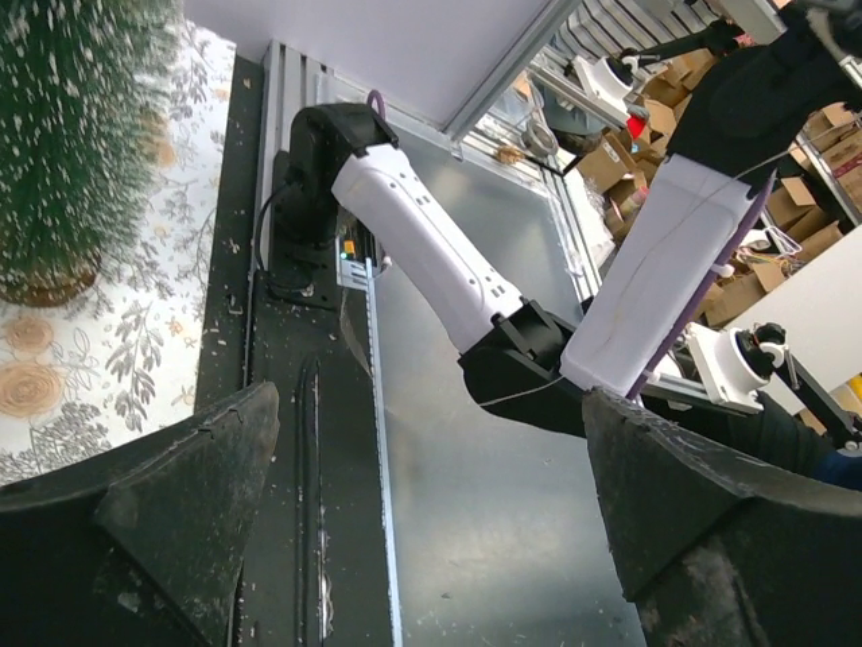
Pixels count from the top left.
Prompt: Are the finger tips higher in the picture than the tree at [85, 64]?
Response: no

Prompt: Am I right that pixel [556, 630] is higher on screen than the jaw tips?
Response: no

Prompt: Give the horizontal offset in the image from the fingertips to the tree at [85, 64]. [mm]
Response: 124 left

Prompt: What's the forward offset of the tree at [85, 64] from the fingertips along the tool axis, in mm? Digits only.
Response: 111

